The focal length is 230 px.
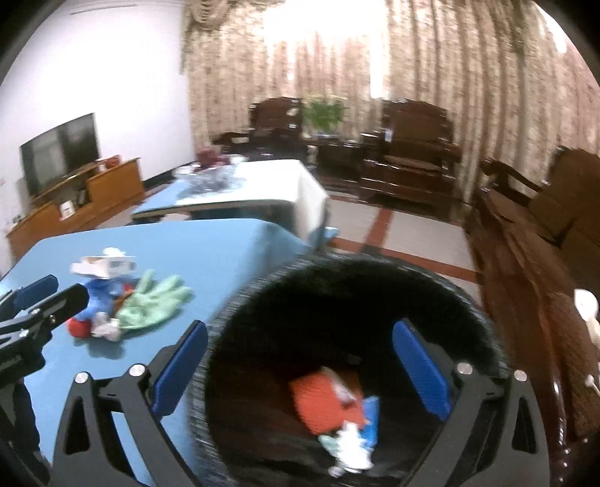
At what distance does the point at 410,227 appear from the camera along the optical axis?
4.921ft

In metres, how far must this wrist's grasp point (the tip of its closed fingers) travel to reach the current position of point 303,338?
0.228

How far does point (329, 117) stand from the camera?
6.012 feet

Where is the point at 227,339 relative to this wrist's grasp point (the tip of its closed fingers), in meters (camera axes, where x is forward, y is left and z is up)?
(0.094, 0.078, -0.053)

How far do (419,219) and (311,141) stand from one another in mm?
1212

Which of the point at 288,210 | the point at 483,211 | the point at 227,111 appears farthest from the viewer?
the point at 227,111

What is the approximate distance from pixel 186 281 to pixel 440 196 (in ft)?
6.004

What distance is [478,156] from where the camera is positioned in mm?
1727

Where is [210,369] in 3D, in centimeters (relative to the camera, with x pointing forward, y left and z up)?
(18.7, 8.5, -10.8)

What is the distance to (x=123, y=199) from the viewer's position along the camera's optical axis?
2250 mm

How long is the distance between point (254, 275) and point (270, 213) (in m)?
0.301

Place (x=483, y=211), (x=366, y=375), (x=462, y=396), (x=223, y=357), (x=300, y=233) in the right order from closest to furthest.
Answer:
(x=462, y=396) → (x=223, y=357) → (x=366, y=375) → (x=300, y=233) → (x=483, y=211)

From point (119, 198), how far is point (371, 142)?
294.0 cm

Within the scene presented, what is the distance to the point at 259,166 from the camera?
39.26 inches

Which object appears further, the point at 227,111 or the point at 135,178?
the point at 227,111

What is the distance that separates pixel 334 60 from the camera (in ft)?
6.160

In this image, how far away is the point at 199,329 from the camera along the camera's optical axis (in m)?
0.097

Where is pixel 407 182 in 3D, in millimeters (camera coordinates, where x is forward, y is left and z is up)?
(1636, -848, 577)

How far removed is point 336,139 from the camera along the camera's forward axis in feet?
6.443

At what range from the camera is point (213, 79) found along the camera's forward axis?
260.1 centimetres

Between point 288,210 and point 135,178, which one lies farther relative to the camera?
point 135,178

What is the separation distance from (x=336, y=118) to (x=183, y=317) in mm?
2132

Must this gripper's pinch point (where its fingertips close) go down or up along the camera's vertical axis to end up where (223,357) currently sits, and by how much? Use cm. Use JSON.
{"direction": "down", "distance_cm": 6.8}

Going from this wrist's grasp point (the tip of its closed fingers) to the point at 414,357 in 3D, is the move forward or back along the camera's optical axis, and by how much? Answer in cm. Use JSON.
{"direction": "back", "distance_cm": 4.7}

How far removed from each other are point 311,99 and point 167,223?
189.8cm

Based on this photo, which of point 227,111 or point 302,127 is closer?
point 302,127

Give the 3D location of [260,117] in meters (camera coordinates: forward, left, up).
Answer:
(2.485, 0.498, 1.727)
